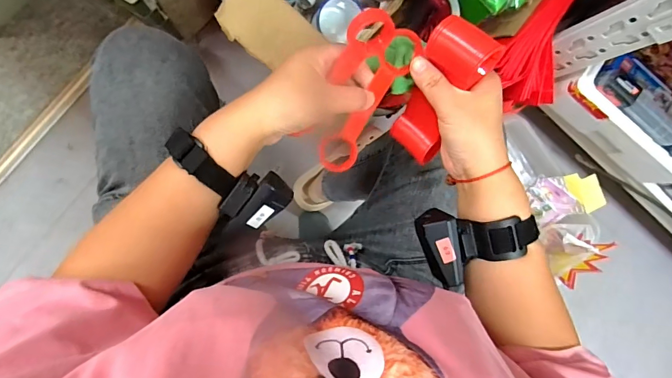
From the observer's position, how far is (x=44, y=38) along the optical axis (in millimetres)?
842

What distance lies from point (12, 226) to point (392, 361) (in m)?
0.94

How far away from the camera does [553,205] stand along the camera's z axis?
33.76 inches

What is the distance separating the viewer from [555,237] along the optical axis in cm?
86.0

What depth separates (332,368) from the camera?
202 millimetres

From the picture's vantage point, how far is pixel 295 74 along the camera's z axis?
0.32 meters

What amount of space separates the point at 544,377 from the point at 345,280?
6.71 inches

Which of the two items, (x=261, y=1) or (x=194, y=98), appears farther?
(x=261, y=1)

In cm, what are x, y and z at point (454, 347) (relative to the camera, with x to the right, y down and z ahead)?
(6.8, 9.1, 21.7)

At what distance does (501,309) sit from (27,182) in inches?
37.68

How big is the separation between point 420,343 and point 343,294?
2.93 inches

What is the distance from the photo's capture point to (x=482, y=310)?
35.0 centimetres

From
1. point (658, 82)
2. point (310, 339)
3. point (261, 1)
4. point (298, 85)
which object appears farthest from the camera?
point (658, 82)

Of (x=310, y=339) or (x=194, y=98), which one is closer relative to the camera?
(x=310, y=339)

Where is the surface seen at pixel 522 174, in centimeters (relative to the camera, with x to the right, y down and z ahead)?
(42.2, -3.2, 85.3)

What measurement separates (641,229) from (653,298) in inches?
9.16

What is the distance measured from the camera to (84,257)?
0.940 ft

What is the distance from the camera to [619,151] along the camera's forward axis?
83.1cm

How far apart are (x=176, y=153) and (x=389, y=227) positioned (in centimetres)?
29.7

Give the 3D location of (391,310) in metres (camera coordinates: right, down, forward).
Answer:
(0.037, 0.081, 0.253)

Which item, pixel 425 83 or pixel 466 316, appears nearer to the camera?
pixel 466 316

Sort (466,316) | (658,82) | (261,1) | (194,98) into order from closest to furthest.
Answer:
(466,316), (194,98), (261,1), (658,82)

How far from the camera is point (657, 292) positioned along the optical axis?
1051 mm
